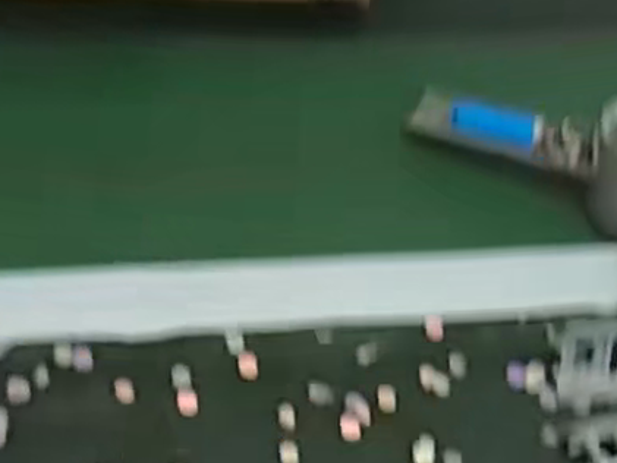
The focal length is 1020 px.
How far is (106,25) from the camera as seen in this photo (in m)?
0.813

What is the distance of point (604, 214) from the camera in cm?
55.0

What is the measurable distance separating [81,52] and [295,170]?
0.674 feet

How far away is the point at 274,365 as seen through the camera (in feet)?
1.468

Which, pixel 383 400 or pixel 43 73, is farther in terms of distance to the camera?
pixel 43 73

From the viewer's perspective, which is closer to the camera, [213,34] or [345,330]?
[345,330]

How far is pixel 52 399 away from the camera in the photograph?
1.362 ft

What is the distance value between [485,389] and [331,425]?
0.247 feet

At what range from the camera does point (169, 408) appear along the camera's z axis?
1.383 feet

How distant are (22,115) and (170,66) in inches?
5.14

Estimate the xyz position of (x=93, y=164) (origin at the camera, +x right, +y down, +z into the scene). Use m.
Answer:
(-0.175, -0.054, 0.816)

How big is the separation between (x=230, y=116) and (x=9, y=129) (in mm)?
186

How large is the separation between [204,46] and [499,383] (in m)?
0.475

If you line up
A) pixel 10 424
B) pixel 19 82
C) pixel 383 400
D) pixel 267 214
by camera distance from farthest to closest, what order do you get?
1. pixel 267 214
2. pixel 19 82
3. pixel 383 400
4. pixel 10 424

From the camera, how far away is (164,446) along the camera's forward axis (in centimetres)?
40.8

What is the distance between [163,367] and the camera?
43.5 centimetres

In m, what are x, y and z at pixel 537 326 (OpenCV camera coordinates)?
(0.107, 0.044, 0.493)

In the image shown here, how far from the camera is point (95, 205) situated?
81.7 centimetres

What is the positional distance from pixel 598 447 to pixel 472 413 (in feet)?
0.171

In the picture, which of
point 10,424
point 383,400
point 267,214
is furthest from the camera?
point 267,214

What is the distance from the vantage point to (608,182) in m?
0.547

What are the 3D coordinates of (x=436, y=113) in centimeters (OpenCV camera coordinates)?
(7.2, -6.7, 58.7)

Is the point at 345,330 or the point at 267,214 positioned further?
the point at 267,214
